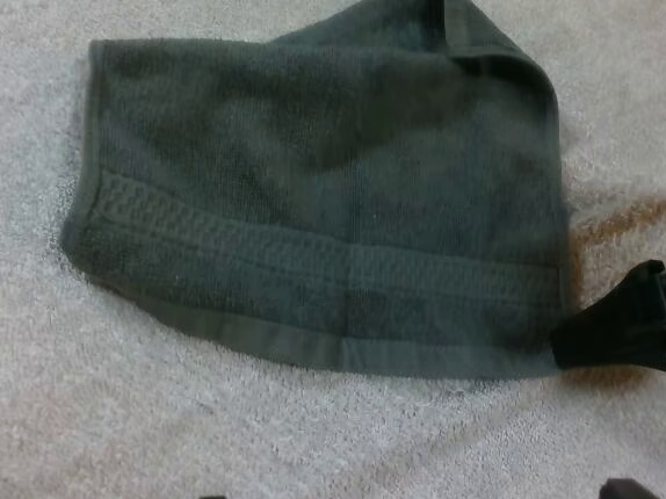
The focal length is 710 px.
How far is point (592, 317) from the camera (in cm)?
33.0
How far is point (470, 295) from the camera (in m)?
0.380
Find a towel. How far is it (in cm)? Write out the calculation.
Position in the image: (325, 204)
Edge pixels: (80, 176), (560, 176)
Span in pixels = 560 - 80 = 480 px
Actual span ≈ 26.4 cm
Distance = focal length × actual span / span in pixels = 710 × 26.4 / 480 = 39.0 cm
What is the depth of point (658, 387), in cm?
39.8
